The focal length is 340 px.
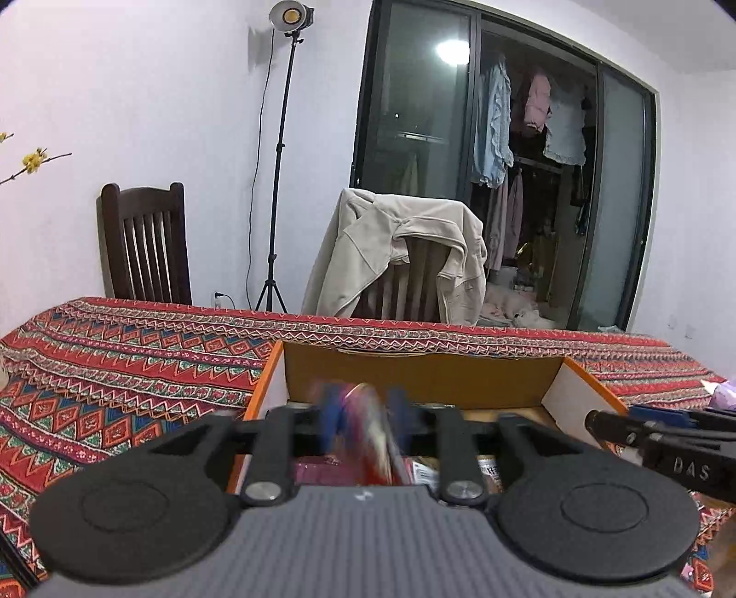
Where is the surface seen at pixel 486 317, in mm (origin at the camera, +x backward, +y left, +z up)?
(-3019, -1108, -90)

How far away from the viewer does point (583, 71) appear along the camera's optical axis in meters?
1.820

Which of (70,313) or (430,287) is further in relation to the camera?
(430,287)

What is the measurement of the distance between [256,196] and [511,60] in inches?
90.07

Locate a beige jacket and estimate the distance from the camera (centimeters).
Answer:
(405, 257), 111.7 centimeters

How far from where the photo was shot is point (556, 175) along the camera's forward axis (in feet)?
10.644

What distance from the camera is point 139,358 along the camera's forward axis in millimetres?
377

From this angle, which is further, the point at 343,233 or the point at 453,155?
the point at 453,155

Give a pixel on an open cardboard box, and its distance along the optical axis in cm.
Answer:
(415, 373), 34.7 cm

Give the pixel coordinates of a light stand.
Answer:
(276, 183)

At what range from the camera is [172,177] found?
2.944 feet

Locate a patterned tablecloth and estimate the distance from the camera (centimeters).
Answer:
(115,359), 36.1 centimeters

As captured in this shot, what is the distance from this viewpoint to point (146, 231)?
0.775 metres

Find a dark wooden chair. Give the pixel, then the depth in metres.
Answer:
(146,243), 0.774 metres

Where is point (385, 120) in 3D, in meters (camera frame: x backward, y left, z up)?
(-1.774, -0.113, 1.074)

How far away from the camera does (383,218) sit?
1079mm

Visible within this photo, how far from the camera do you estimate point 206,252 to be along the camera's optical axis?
48.90 inches

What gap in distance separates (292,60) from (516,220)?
95.55 inches

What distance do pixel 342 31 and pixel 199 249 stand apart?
1.403 metres

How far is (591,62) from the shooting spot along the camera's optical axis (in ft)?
5.369

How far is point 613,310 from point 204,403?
9.591ft

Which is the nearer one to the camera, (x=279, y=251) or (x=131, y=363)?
(x=131, y=363)
